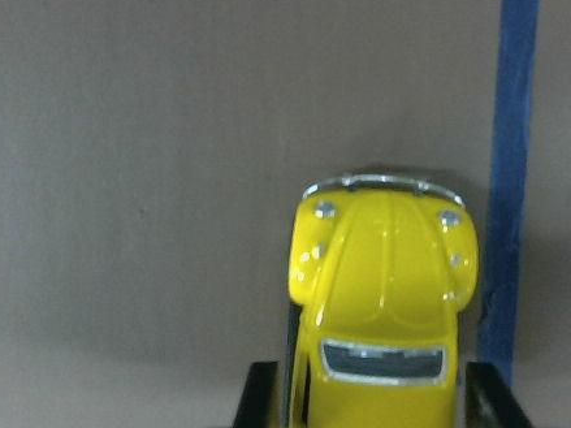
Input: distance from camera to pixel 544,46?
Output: 6 inches.
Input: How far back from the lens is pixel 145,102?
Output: 6 inches.
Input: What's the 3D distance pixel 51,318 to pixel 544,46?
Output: 6 inches.
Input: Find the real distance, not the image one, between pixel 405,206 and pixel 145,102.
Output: 3 inches.
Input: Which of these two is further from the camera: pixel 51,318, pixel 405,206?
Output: Pixel 51,318.
